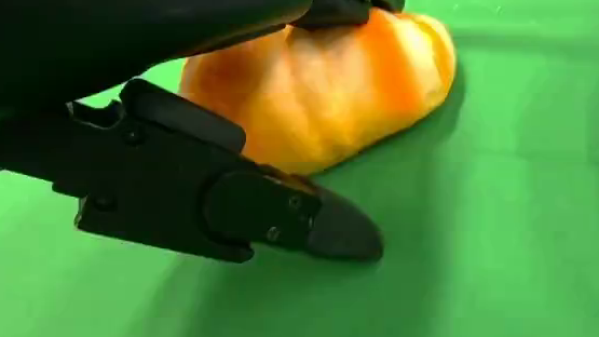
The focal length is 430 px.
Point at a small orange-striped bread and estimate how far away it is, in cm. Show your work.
Position in the image: (337, 95)
Edges: (304, 30), (346, 159)
Span in the image = √((346 − 304)² + (159 − 30)²) = 136 px
True span ≈ 4.4 cm
Distance = focal length × true span ÷ span in the image = 430 × 4.4 ÷ 136 = 13.9 cm
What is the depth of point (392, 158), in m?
0.14
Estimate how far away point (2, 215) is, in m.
0.23
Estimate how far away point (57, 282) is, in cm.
16.9
